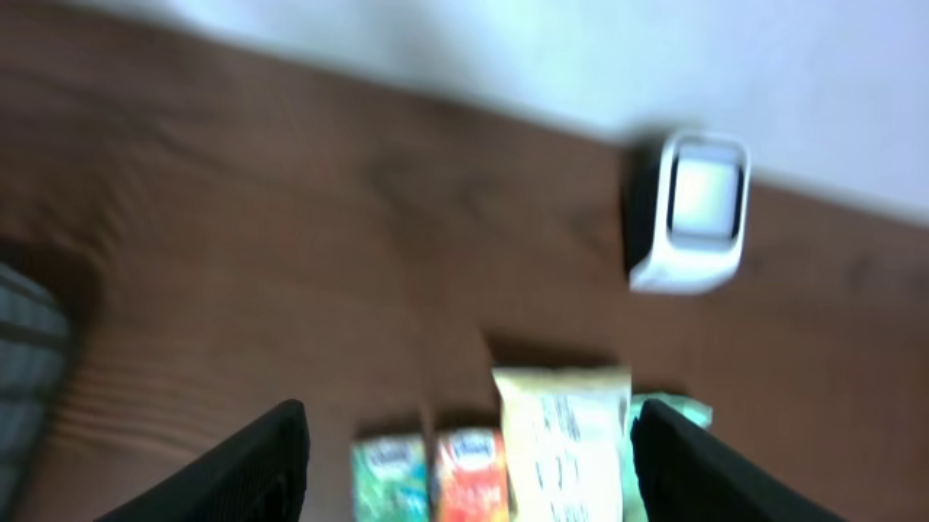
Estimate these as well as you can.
If the camera pans right, does the white barcode scanner leave the frame later or earlier than whatever is at the centre right now?
later
Once the picture is given a quarter turn to the right, is the green packet seen at (388, 458) positioned lower or higher than the white barcode scanner?
higher
In a coordinate system for this image where y increases upward, would the green packet seen at (388, 458) get a lower y value than the white barcode scanner?
yes
For the green packet seen at (388, 458) to switch to the other side of the gripper, must it move left or right in the camera's view?
right
If the image is covered over from the top downward, is the white barcode scanner hidden before the green packet seen at (388, 458)?
yes
